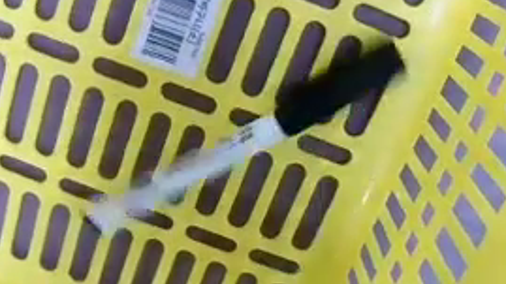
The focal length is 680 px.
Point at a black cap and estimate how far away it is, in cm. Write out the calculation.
Pixel: (313, 102)
Edge pixels: (276, 120), (399, 58)
Size in pixels = √((399 - 276)² + (120 - 58)²) = 138 px
True size ≈ 5.0 cm
Distance = focal length · true size / size in pixels = 680 · 5.0 / 138 = 24.6 cm
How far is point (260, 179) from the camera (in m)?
0.267
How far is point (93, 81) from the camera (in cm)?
25.5
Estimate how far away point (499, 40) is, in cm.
20.6
